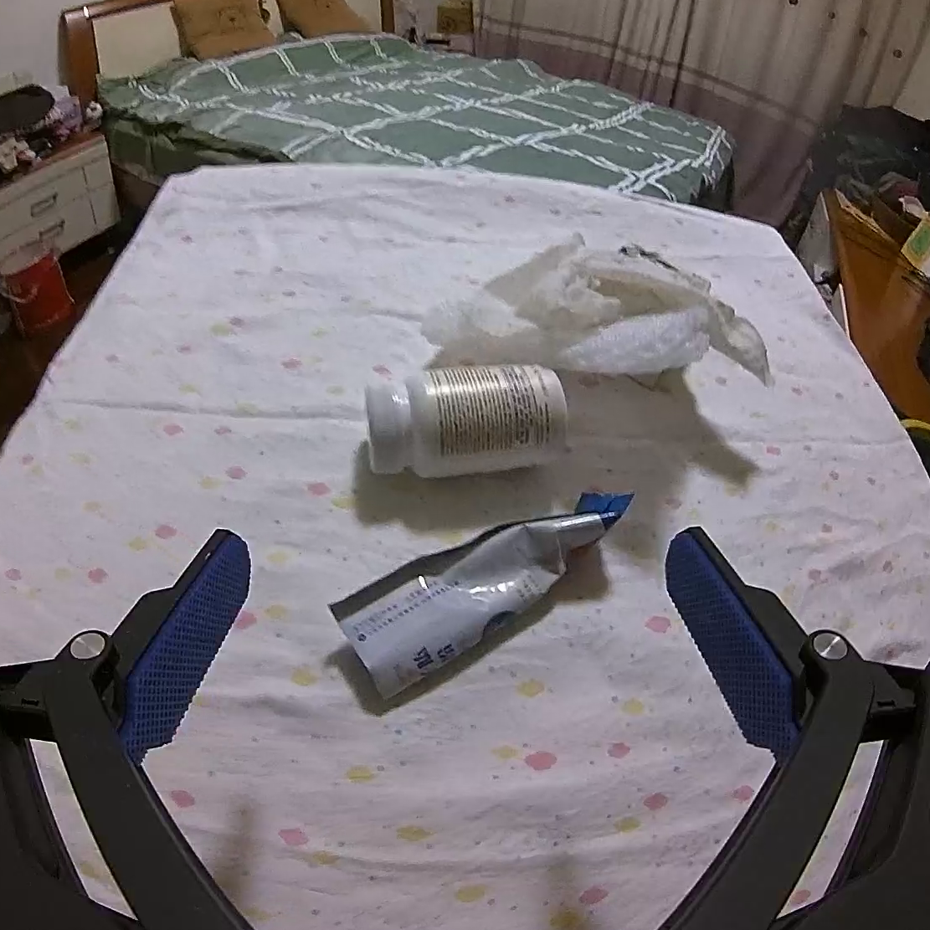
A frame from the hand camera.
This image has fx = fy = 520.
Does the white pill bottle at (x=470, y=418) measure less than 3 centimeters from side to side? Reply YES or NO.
NO
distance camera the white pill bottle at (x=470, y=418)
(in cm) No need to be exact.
Maybe 21 centimeters.
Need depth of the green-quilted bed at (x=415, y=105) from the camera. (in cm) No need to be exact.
I'd estimate 138 centimeters.
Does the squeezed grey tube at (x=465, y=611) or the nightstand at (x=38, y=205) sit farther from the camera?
Looks like the nightstand.
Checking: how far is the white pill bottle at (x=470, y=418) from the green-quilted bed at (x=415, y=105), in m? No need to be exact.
~1.48 meters
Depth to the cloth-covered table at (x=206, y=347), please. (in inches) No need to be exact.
11 inches or so.
